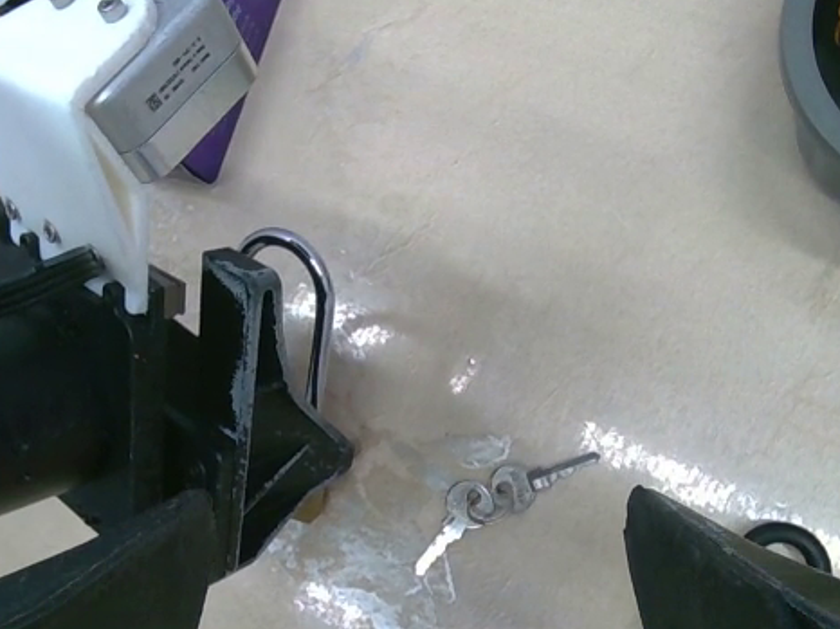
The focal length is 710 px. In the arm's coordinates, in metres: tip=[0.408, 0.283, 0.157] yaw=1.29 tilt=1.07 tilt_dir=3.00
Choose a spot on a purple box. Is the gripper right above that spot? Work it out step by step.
Purple box: at (255, 11)
Going straight down, the gripper lands at: (510, 523)
Gap right in the picture ≈ -0.106 m
Gap up in the picture ≈ 0.231 m
Picture right, in the arm's axes = (cos(yaw), sin(yaw)) = (cos(1.29), sin(1.29)) = (0.277, 0.961)
Picture up, in the arm's axes = (-sin(yaw), cos(yaw)) = (-0.961, 0.277)
Move = gap right × picture right + gap up × picture up = -0.106 × (0.277, 0.961) + 0.231 × (-0.961, 0.277) = (-0.251, -0.038) m
Goal = tip + move = (0.408, 0.283) + (-0.251, -0.038) = (0.157, 0.245) m
Distance to move = √((-0.251)² + (-0.038)²) = 0.254 m
Lined up (within 0.02 m)? 0.254 ≥ 0.02, so no
